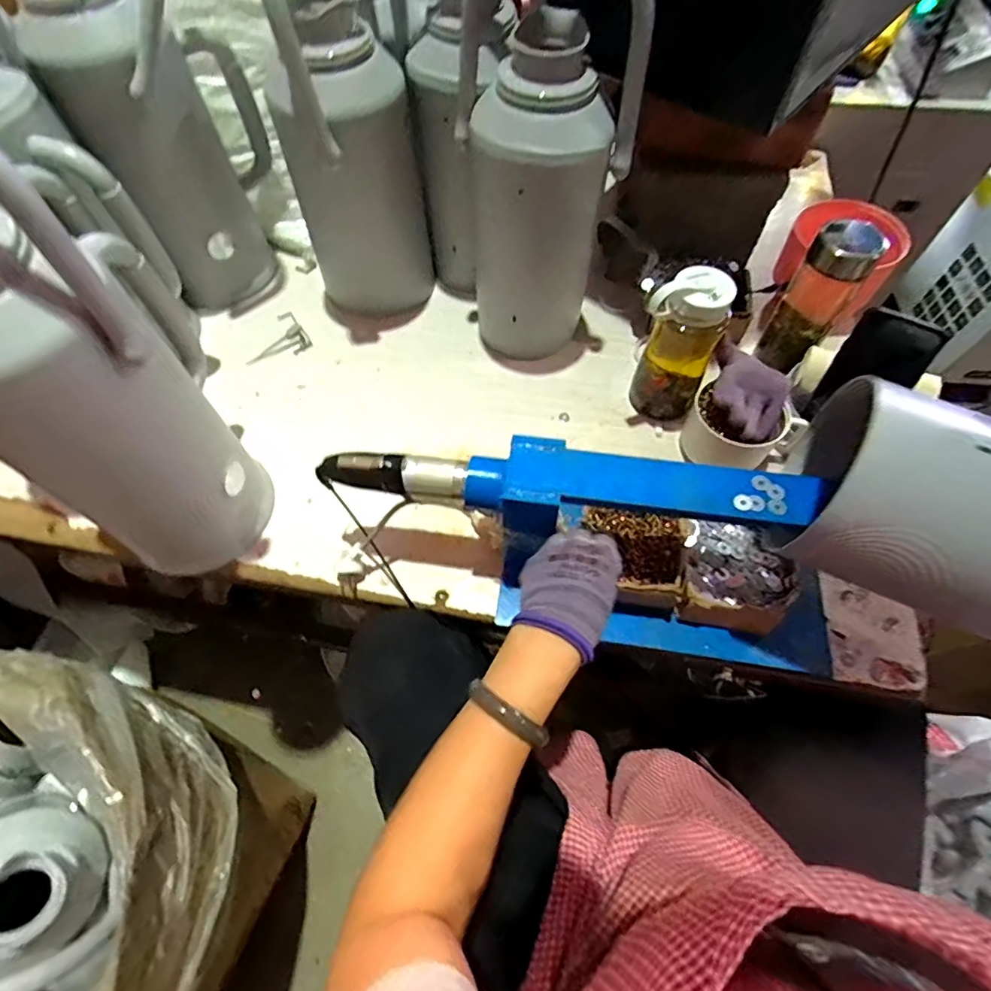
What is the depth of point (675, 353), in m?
0.612
